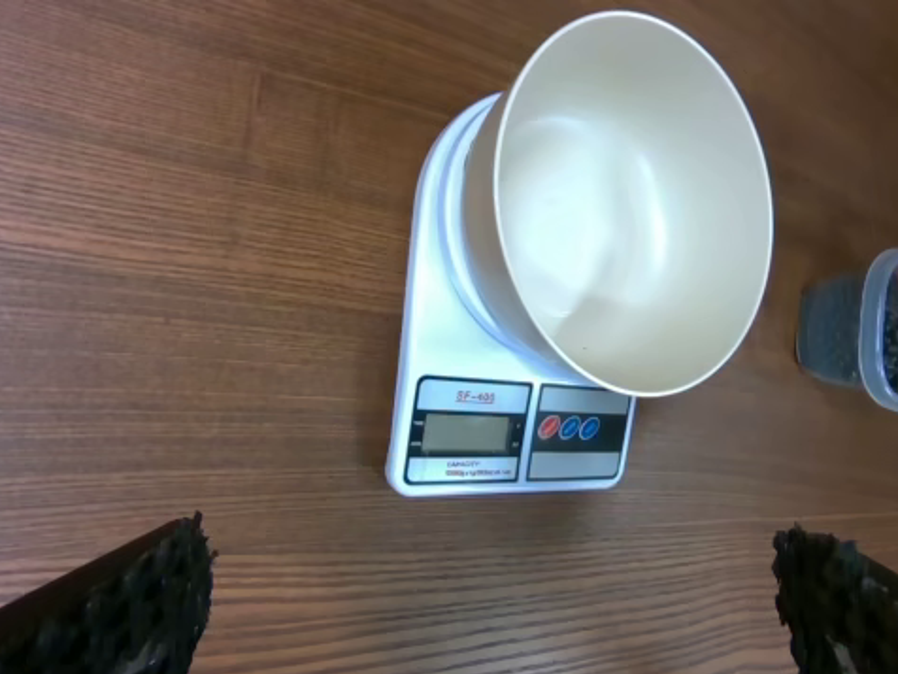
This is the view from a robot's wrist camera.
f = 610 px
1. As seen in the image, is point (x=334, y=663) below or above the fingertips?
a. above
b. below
b. below
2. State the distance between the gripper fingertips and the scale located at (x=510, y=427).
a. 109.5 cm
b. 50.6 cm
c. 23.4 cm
c. 23.4 cm
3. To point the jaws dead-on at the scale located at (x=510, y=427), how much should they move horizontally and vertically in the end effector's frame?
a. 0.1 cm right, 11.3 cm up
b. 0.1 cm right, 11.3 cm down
b. 0.1 cm right, 11.3 cm down
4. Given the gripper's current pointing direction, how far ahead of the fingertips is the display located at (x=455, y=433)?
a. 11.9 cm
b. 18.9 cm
b. 18.9 cm
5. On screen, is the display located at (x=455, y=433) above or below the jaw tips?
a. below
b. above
b. above
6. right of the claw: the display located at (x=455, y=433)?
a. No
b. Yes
a. No
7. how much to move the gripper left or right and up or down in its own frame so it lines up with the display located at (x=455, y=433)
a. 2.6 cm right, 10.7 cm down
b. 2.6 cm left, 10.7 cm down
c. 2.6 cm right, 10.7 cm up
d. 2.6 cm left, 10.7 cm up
b. 2.6 cm left, 10.7 cm down
